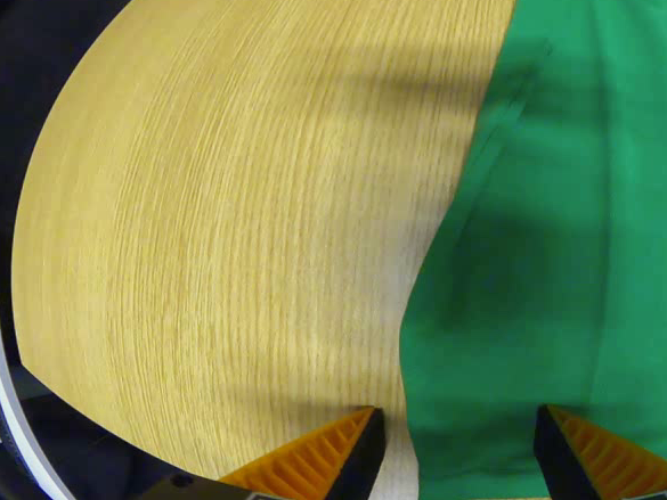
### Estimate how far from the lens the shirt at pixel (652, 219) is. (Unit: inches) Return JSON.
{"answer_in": 4.1}

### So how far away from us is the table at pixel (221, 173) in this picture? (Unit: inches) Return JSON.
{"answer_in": 6.8}

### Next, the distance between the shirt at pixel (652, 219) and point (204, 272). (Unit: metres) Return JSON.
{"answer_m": 0.202}

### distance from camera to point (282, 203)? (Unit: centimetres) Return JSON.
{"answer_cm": 16.0}

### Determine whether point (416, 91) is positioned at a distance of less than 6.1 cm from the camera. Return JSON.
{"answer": false}

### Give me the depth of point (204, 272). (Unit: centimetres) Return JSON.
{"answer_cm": 17.2}

